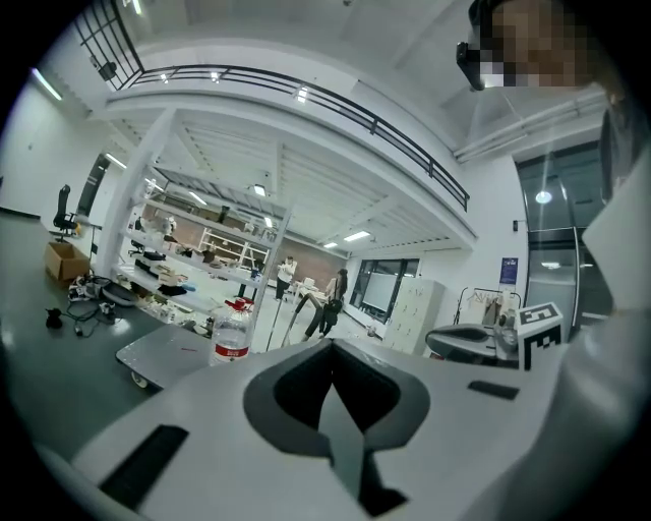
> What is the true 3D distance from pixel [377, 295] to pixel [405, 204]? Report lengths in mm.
3861 mm.
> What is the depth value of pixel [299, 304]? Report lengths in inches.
46.3 in.
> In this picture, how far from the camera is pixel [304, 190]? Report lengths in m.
3.110 m.
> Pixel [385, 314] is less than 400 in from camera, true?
Yep.
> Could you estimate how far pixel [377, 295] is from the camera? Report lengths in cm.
526.8 cm.
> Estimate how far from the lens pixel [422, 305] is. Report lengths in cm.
277.2 cm.
